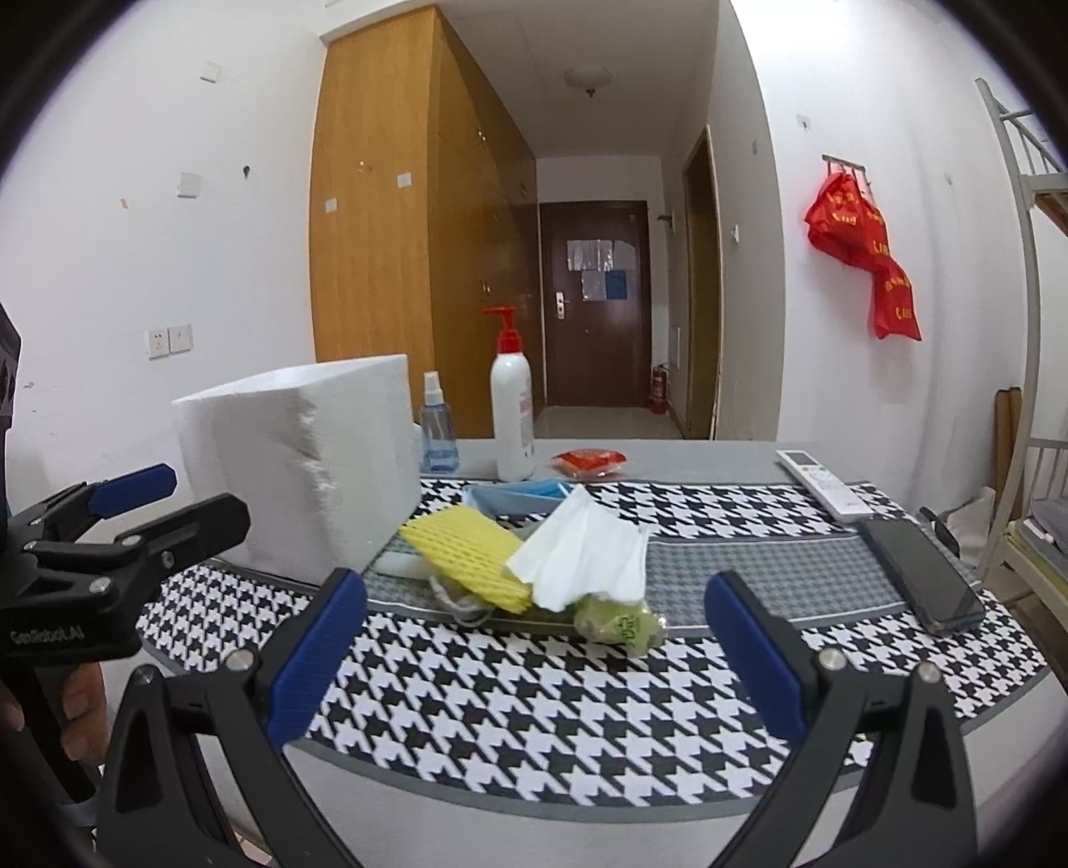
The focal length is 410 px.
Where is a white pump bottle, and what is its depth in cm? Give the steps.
Pixel: (512, 414)
Opposite edges: (490, 395), (531, 392)
Size in the image = sqrt((531 - 490)**2 + (395 - 392)**2) = 41 px
True size ~ 4.6 cm
Distance from the camera = focal length * true size / size in the image = 410 * 4.6 / 41 = 46.0 cm
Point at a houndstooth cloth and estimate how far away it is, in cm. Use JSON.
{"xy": [534, 708], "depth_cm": 18.5}
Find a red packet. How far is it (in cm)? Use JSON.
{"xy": [587, 461], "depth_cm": 46.6}
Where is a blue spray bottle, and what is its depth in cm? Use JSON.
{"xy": [436, 435], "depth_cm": 50.4}
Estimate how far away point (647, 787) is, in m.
0.133
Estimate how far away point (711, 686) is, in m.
0.186
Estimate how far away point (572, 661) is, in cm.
21.8
